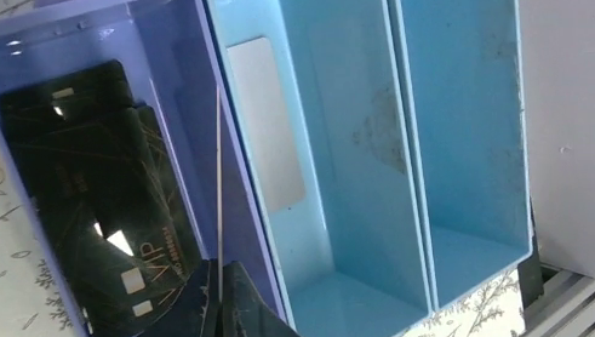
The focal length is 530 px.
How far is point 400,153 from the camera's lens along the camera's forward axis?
0.23 metres

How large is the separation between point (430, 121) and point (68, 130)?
19.2 centimetres

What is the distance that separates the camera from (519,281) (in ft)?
1.39

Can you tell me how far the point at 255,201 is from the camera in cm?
19.2

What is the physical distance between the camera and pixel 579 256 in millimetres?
460

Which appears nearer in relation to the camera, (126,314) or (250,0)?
(126,314)

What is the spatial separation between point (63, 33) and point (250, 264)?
0.393 feet

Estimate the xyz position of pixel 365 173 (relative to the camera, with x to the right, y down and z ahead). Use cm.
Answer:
(3.1, 0.3, 25.4)

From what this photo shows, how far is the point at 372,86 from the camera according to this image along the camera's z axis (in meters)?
0.23

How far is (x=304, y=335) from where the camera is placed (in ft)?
0.84

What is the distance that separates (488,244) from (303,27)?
15.0 centimetres

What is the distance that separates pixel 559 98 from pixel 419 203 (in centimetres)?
22.2

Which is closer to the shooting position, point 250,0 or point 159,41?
point 159,41

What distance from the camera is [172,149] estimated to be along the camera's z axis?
240mm

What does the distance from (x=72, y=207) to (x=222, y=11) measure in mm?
115

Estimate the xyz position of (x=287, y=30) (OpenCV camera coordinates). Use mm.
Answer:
(-6, -68, 269)

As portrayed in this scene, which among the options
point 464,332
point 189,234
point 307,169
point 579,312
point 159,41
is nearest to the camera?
point 159,41

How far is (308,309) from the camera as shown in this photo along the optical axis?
27.4 cm

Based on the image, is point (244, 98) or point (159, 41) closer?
point (159, 41)

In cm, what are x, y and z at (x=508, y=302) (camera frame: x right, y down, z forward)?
(15.6, 10.1, 41.0)

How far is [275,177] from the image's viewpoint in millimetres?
277

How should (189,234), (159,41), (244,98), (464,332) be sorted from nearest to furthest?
(159,41)
(189,234)
(244,98)
(464,332)

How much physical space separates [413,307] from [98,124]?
0.17 m
